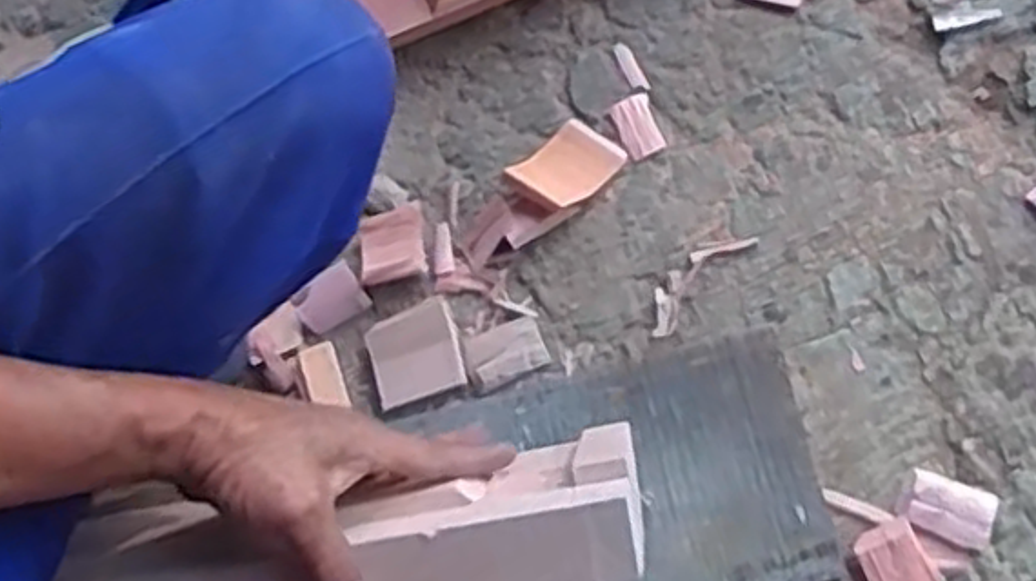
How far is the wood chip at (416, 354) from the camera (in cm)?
76.5
